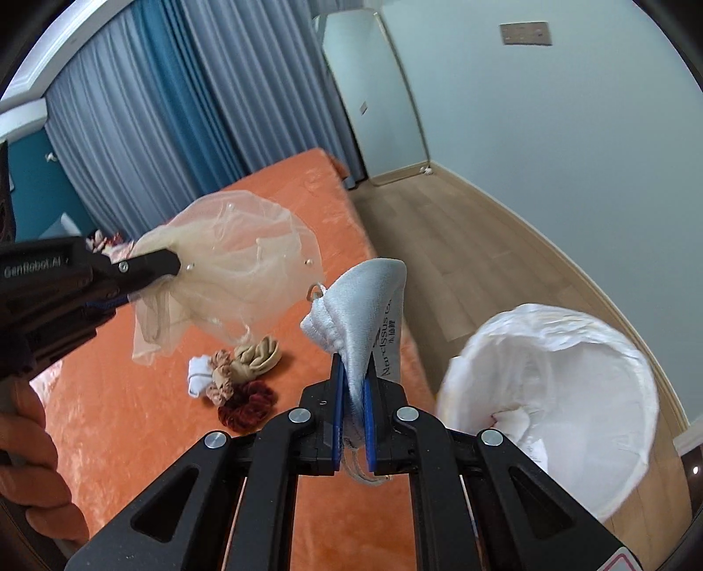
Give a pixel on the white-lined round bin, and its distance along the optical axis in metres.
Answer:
(571, 352), 0.247 metres

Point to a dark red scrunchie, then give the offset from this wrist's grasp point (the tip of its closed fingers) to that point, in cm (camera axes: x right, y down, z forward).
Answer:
(248, 404), offset (-13.0, 10.0, 17.3)

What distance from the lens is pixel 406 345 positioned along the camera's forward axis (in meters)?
0.36

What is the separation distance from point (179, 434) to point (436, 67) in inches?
71.60

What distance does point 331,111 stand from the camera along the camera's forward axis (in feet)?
5.17

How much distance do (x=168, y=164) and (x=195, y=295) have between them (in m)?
2.11

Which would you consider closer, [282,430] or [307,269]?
[282,430]

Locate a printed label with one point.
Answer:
[387,338]

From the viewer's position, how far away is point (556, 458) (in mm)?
261

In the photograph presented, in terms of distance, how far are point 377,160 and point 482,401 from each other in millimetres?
1871

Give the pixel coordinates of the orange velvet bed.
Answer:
[132, 417]

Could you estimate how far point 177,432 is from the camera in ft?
1.04

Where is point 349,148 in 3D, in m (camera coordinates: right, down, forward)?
(-0.023, -1.059, 1.773)

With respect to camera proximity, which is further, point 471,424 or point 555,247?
point 555,247

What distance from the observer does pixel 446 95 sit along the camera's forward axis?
116.7 centimetres

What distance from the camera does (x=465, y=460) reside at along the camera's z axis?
64 mm

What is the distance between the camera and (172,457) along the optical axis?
0.28 metres

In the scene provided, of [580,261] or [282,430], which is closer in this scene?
[282,430]

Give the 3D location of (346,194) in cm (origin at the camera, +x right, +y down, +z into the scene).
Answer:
(-2.2, -30.6, 79.9)

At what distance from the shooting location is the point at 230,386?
0.31m

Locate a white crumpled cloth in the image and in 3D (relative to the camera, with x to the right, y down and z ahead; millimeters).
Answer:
(198, 374), at (-227, 116, 342)

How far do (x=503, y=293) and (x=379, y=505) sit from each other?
92.2 centimetres
